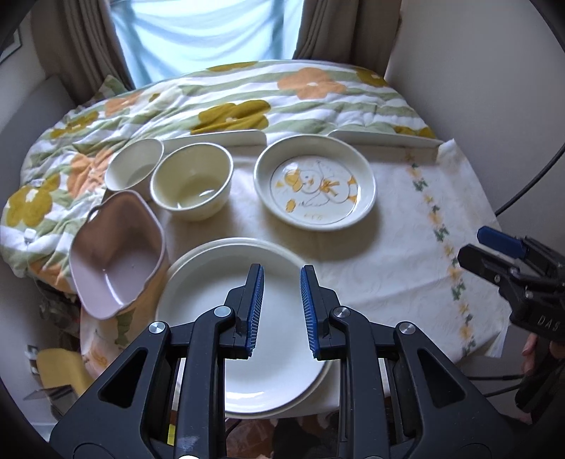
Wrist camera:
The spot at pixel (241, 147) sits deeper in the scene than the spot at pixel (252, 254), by 5.0 in.
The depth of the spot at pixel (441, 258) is 10.4 in.
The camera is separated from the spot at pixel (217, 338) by 2.6 in.
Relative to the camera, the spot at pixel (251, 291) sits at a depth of 3.7 in.
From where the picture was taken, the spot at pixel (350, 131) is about 14.4 in away.
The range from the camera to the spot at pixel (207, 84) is 33.0 in.
